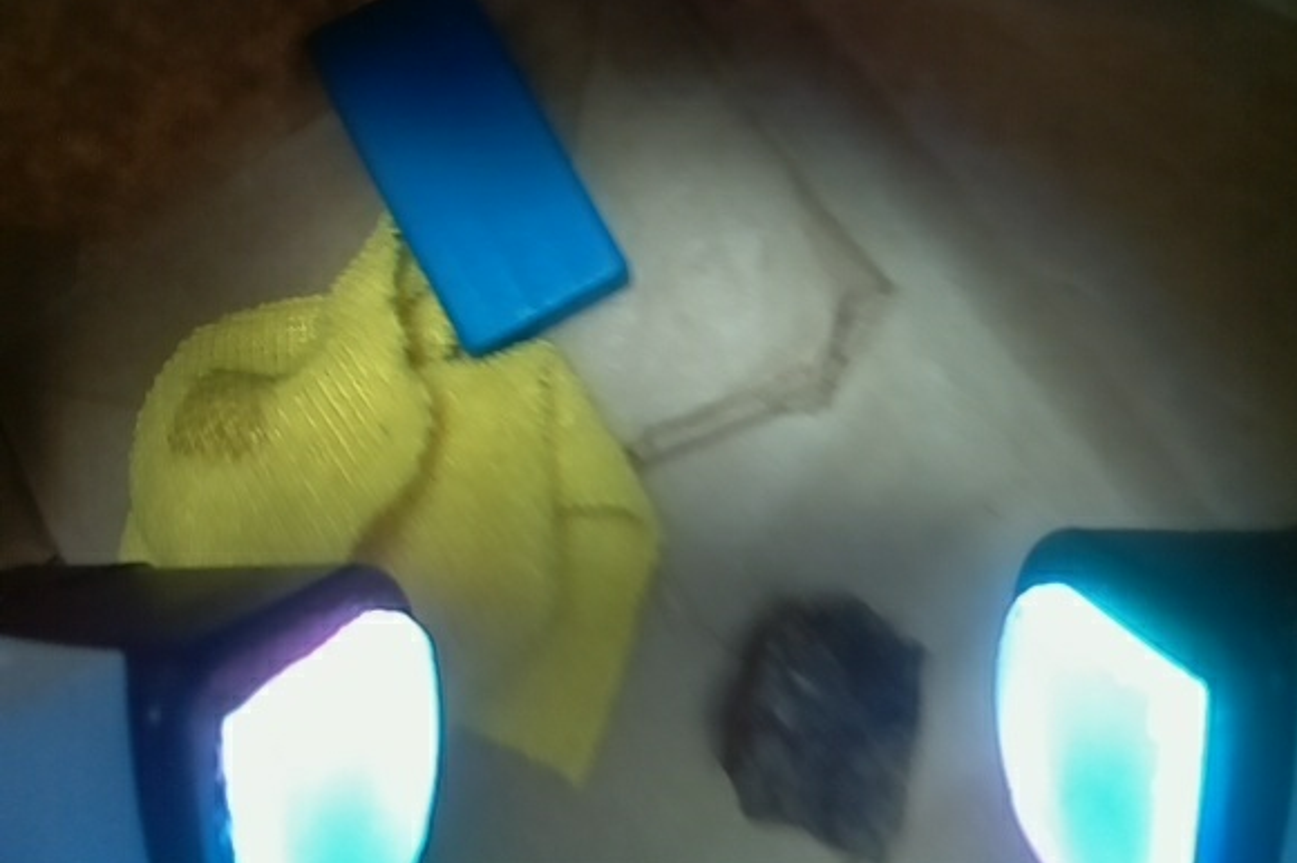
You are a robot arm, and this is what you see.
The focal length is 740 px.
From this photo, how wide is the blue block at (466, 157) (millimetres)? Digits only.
29
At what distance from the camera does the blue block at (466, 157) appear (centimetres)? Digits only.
11.9
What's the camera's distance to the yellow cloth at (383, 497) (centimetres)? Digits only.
9.9
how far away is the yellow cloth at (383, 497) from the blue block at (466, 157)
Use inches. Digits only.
2.2
